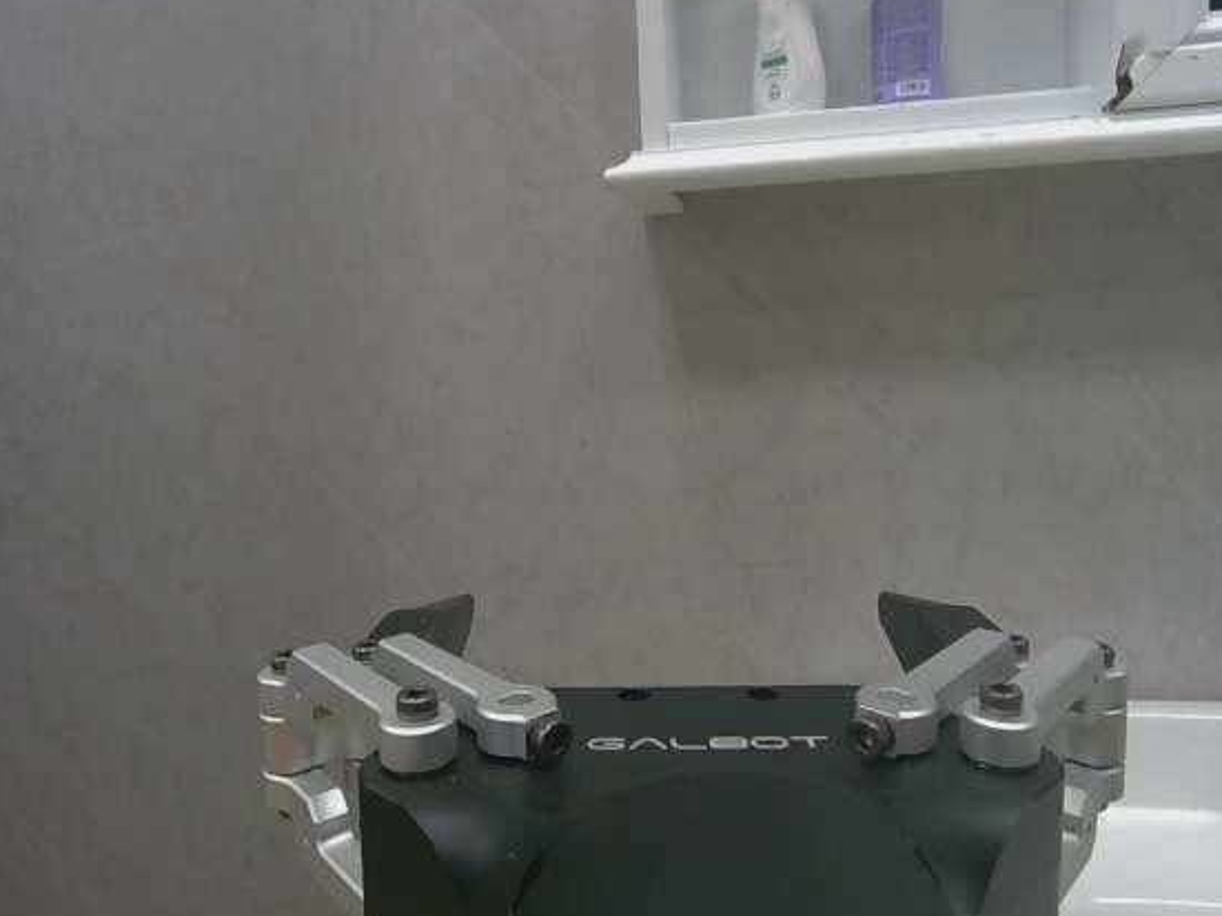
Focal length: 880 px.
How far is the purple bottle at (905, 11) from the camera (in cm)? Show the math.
Real size: about 4.2 cm
Edges: (872, 12), (941, 11)
Apparent size = sqrt((941 - 872)^2 + (12 - 11)^2) = 69 px
Distance from the camera = focal length * real size / apparent size = 880 * 4.2 / 69 = 53.6 cm
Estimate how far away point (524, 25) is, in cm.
68.0
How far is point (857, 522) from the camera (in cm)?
65.5
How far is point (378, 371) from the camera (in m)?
0.728
